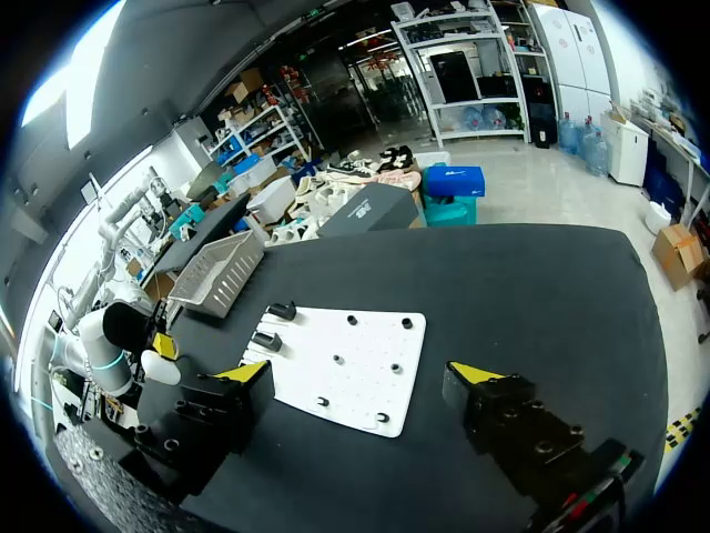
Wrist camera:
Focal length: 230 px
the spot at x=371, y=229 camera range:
735 mm
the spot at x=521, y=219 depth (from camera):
1294 mm
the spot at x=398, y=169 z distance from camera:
1104 mm
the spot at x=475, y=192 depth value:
1103 mm
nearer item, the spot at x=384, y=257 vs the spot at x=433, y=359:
The spot at x=433, y=359
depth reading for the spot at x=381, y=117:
3571 mm
